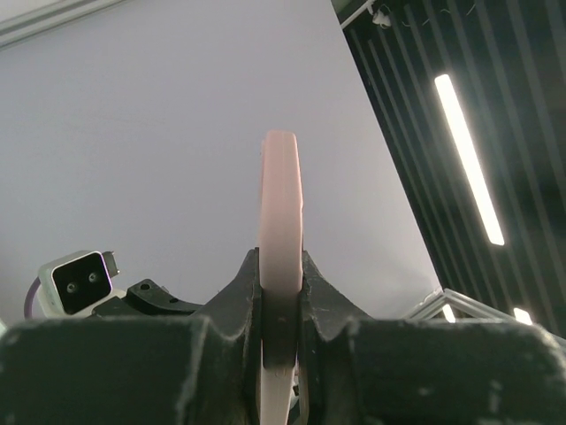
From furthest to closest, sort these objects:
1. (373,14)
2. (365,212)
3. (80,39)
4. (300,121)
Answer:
(373,14) → (365,212) → (300,121) → (80,39)

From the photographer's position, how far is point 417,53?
252.4cm

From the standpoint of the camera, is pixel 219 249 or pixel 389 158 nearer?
pixel 219 249

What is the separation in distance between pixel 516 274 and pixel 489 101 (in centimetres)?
116.0

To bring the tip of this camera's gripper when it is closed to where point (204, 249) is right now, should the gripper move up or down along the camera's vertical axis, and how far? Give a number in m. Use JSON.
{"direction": "down", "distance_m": 0.061}

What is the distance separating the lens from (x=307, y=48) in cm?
82.8

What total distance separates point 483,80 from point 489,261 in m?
1.260

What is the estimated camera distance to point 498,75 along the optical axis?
6.616 feet

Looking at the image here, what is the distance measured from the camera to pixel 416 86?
2.612m

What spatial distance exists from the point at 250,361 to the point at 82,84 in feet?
2.599

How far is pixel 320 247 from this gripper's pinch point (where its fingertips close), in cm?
75.8

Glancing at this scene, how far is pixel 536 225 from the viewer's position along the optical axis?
6.834 ft

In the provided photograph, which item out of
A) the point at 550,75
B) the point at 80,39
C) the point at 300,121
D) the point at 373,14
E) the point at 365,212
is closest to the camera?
the point at 80,39

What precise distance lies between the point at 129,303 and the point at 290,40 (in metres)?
0.731

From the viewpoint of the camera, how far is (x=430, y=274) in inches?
40.32

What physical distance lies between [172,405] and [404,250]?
3.332 feet

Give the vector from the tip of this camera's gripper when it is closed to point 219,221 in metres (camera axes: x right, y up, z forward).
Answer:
(-0.153, 0.002, 0.659)

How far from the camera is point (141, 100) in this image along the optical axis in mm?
727

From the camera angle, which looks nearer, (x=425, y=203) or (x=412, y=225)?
(x=412, y=225)

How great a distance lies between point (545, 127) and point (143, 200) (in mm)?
2109

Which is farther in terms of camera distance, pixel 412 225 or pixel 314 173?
pixel 412 225

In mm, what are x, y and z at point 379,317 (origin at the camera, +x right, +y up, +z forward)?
(267, -291, 983)

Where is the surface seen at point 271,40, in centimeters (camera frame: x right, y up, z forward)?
(-3.3, 40.7, 80.0)

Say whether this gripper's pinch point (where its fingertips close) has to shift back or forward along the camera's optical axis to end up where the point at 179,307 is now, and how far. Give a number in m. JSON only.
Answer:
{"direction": "forward", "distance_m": 0.123}

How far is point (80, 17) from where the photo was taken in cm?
67.0

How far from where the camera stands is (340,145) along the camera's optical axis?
0.884 meters

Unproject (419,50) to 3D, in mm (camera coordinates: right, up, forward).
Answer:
(973, 1198, 2500)
